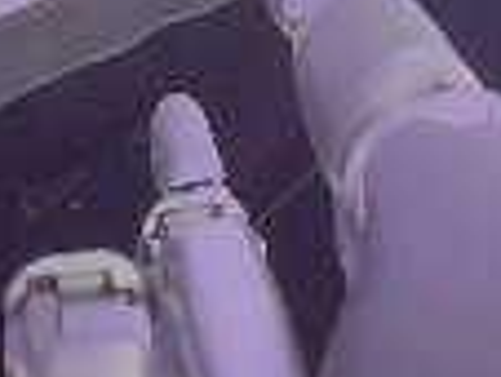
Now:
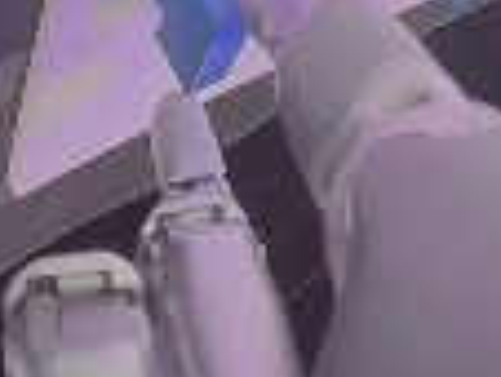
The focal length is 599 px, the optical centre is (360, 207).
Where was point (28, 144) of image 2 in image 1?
out of view
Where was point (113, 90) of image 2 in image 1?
out of view
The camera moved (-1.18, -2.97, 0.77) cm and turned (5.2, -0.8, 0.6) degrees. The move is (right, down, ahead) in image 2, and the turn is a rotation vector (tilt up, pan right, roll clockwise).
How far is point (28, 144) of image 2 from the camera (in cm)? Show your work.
In image 1: out of view, so can't triangulate
Estimated depth ~ 15.6 cm
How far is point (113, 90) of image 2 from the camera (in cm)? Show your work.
In image 1: out of view, so can't triangulate
Estimated depth ~ 16.8 cm
